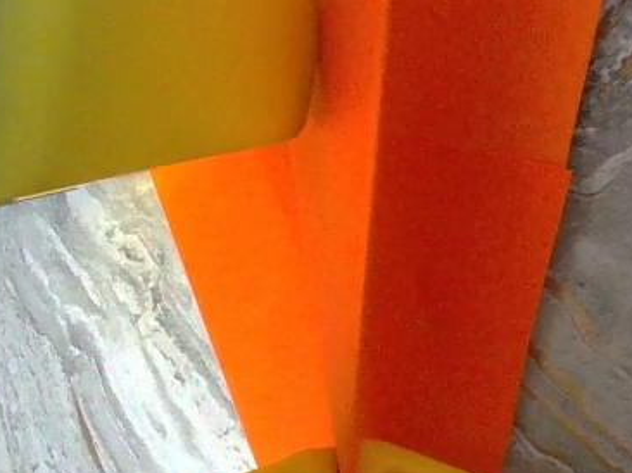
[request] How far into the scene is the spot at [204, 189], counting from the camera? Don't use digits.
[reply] Twelve centimetres
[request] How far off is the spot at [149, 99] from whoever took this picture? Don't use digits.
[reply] Five centimetres
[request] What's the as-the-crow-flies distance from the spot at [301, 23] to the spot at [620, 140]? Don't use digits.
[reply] Four centimetres
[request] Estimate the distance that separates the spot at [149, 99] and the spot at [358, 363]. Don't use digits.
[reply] Five centimetres
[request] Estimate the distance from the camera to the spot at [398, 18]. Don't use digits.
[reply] Nine centimetres
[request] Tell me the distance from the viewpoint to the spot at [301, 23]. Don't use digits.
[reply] Eight centimetres
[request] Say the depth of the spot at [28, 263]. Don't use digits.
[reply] Sixteen centimetres
